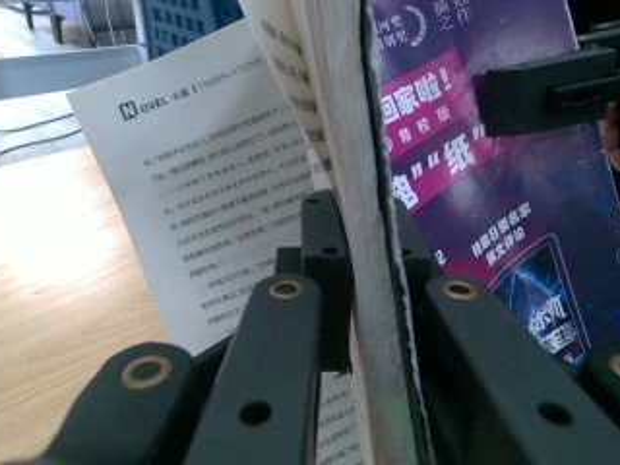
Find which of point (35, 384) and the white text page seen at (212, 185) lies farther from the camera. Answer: point (35, 384)
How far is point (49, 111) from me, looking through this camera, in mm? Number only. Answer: 2016
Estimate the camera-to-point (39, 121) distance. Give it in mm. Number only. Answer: 1950
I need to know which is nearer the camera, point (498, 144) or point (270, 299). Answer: point (270, 299)
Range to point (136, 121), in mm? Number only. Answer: 154
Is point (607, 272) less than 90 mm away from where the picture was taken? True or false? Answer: False.
